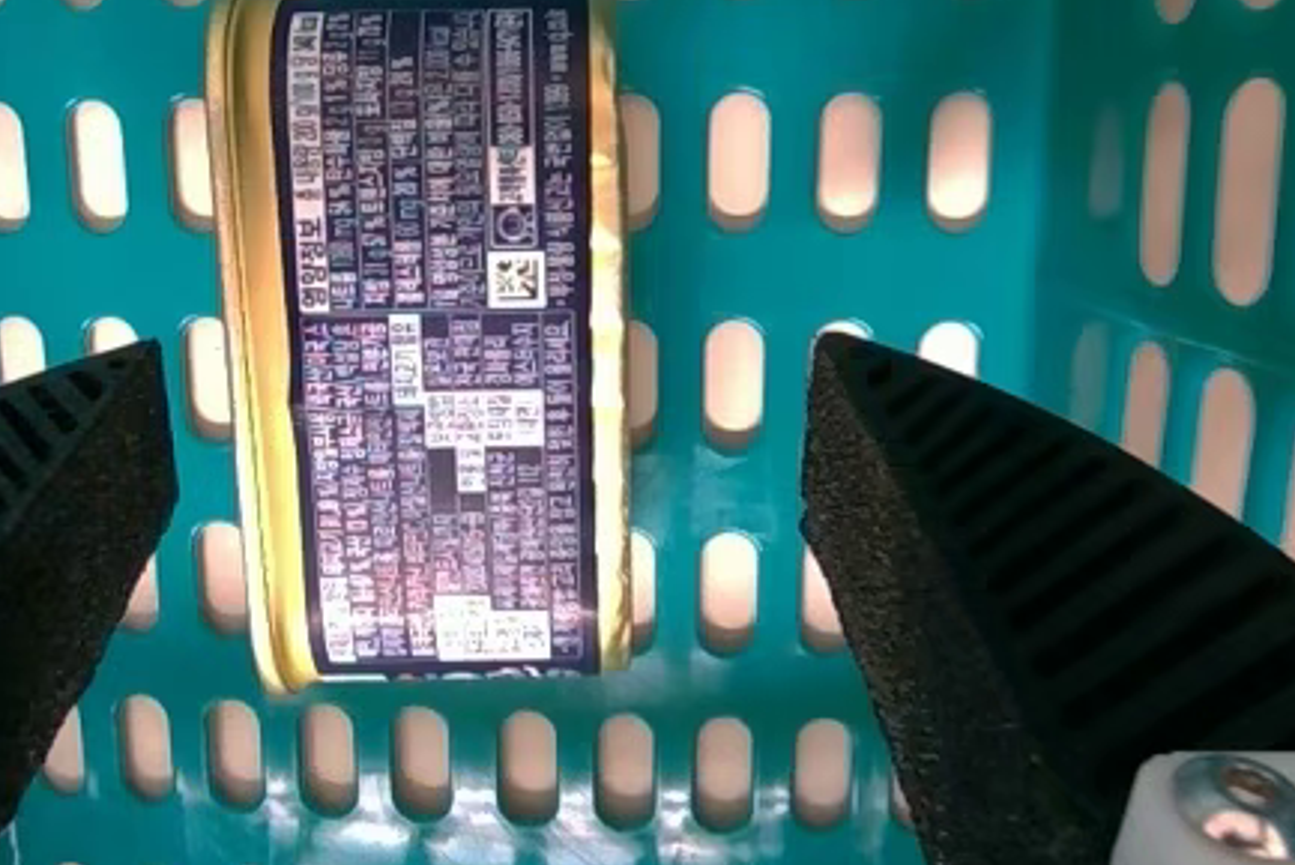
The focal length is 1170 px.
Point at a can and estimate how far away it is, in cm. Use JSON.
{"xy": [414, 145], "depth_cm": 14.3}
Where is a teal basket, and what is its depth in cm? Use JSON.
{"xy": [1030, 46], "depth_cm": 18.6}
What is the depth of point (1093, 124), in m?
0.174
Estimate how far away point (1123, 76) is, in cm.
16.6
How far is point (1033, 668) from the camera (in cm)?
8.4
